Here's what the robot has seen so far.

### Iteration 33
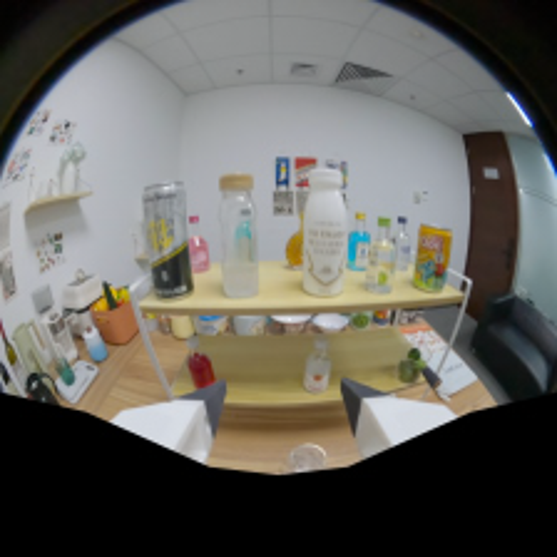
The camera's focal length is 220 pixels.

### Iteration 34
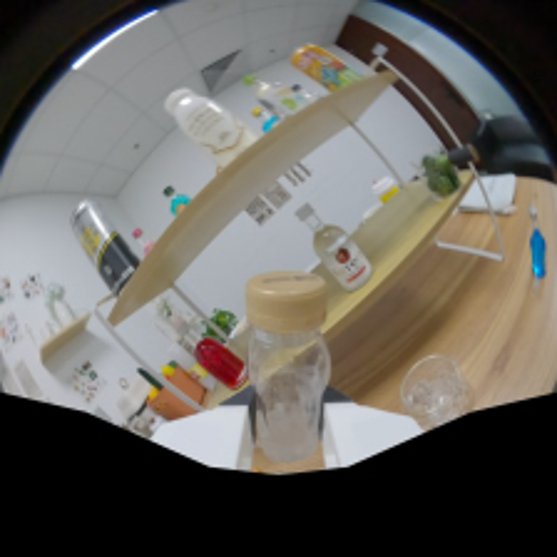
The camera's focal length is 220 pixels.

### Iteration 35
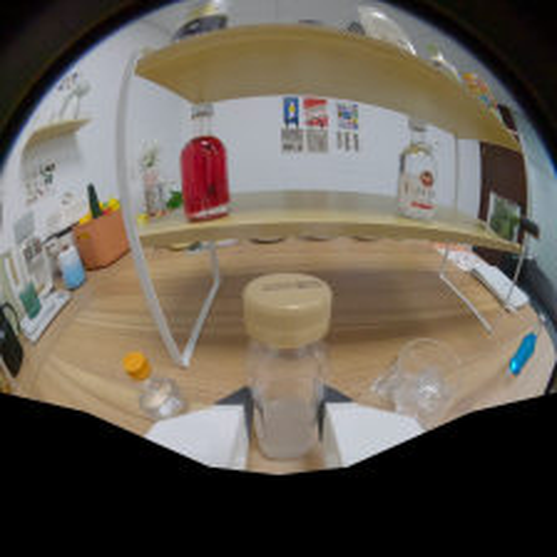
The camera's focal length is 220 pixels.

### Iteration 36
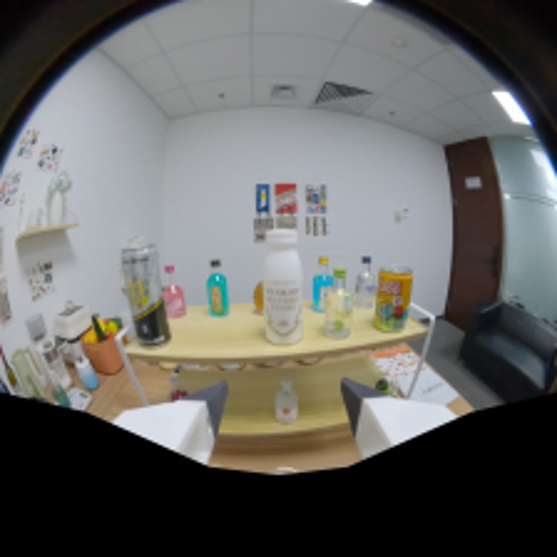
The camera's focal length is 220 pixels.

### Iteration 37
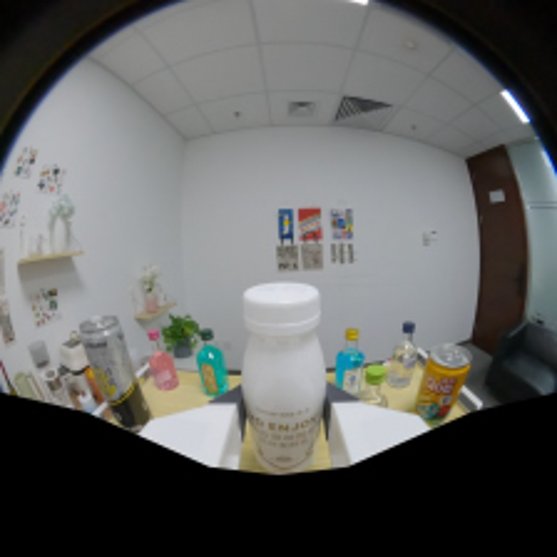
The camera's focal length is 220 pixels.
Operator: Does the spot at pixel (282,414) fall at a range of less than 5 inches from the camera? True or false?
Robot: true
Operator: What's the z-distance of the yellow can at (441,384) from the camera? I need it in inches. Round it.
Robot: 6 inches
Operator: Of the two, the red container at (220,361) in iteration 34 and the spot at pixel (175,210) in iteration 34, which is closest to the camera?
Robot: the red container at (220,361) in iteration 34
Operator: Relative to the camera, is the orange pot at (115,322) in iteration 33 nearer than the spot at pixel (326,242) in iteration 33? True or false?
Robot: false
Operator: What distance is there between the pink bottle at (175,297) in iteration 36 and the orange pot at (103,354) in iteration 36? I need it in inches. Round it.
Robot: 21 inches
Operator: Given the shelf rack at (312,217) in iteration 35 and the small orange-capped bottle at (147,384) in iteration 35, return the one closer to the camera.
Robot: the small orange-capped bottle
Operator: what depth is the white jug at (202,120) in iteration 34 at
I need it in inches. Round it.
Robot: 6 inches
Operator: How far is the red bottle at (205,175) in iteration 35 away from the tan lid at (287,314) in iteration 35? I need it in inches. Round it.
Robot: 5 inches
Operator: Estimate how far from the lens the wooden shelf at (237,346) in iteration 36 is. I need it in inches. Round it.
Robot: 11 inches
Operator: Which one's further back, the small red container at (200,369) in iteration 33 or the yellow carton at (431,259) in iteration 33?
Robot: the small red container
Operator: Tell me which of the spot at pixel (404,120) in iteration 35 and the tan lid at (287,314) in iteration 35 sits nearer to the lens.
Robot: the tan lid at (287,314) in iteration 35
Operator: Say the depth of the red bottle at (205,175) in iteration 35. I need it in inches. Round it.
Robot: 5 inches
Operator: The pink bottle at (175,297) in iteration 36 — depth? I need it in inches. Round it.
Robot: 14 inches
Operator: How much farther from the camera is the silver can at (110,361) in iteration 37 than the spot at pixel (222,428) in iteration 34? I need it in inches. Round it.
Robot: 3 inches
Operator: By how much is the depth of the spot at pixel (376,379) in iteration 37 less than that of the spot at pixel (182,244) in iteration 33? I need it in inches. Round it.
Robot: 3 inches
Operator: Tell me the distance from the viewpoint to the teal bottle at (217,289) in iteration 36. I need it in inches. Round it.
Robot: 14 inches
